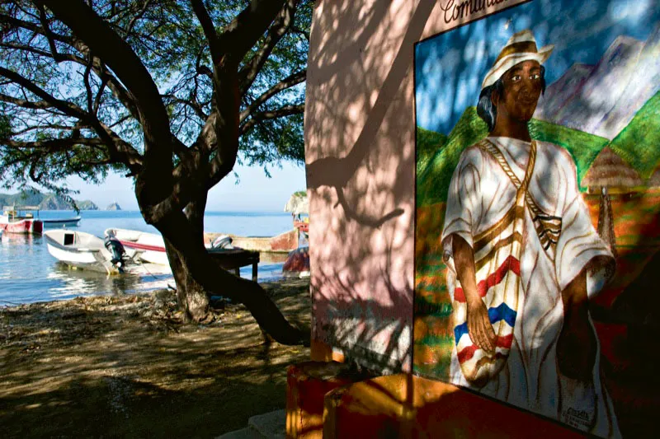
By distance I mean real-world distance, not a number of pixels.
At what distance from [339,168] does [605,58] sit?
7.98 ft

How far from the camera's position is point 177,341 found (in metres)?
8.92

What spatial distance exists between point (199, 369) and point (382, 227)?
461 centimetres

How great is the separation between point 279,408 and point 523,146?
14.0ft

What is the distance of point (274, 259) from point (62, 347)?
27998 mm

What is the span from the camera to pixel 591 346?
93.7 inches

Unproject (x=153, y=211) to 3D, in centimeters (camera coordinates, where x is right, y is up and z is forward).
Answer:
(-196, 9, 576)

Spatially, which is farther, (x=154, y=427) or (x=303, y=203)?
(x=303, y=203)

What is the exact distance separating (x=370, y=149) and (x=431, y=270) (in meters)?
1.18

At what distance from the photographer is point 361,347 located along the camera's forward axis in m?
4.12

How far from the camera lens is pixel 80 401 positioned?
6.21 metres

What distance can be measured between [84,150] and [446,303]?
10.7 meters

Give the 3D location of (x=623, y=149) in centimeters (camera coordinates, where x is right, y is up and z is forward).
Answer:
(129, 31, 228)

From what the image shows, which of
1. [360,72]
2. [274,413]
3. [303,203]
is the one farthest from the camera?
[303,203]

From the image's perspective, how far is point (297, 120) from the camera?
12.0 metres

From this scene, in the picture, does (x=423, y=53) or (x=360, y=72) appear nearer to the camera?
(x=423, y=53)

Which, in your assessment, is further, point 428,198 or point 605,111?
point 428,198

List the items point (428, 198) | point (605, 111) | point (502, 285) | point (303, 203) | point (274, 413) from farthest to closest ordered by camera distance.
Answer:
point (303, 203)
point (274, 413)
point (428, 198)
point (502, 285)
point (605, 111)

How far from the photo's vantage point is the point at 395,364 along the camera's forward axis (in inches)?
145

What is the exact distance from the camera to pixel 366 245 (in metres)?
4.11

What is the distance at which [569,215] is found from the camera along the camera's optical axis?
2498 millimetres

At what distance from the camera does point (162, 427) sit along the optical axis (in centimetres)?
541

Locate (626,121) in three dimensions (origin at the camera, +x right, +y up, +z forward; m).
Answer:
(1.30, 0.43, 2.28)
